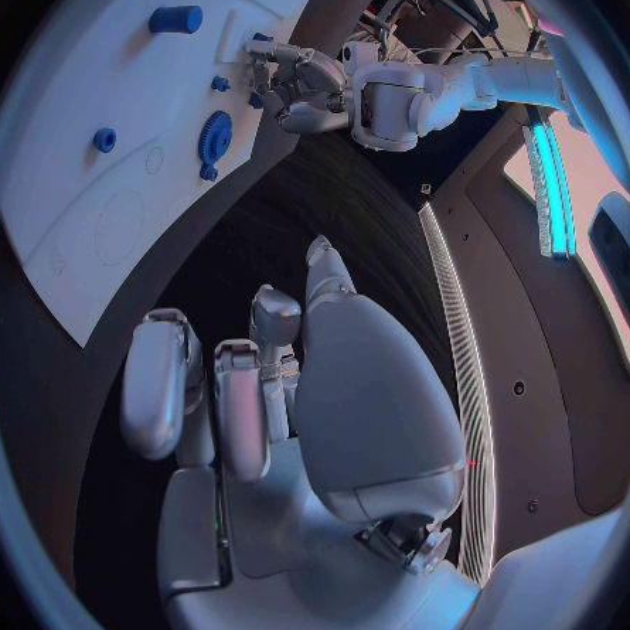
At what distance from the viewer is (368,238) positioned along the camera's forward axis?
1.323m

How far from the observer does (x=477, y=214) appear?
154.0 cm

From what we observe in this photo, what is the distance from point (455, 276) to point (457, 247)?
0.354 m

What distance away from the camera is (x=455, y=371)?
4.153 feet

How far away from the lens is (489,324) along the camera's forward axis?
1.149 m

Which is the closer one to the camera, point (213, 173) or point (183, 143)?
point (183, 143)

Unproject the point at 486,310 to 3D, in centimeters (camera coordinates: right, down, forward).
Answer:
(142.8, -4.3, 121.0)

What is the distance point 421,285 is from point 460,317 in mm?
441

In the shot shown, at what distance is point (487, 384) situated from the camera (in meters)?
1.006

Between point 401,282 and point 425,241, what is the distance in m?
1.184

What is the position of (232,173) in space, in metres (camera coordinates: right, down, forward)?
(-0.170, -0.236, 0.336)

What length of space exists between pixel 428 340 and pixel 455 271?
90.9 cm

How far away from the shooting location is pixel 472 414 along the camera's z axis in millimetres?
1013

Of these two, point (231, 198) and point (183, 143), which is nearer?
point (183, 143)

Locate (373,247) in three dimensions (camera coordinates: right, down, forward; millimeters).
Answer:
(415, -394, 1306)

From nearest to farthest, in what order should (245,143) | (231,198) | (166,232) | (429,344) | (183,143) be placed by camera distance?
(183,143) < (166,232) < (245,143) < (231,198) < (429,344)

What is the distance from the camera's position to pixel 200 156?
7.47 inches

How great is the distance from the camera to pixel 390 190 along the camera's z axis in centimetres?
213.0

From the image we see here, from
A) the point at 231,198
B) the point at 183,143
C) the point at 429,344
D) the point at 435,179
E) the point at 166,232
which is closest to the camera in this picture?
the point at 183,143

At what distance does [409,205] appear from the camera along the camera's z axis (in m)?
2.376

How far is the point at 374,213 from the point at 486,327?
48.67 inches

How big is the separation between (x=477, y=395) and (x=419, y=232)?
1.658 m

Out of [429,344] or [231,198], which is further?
[429,344]
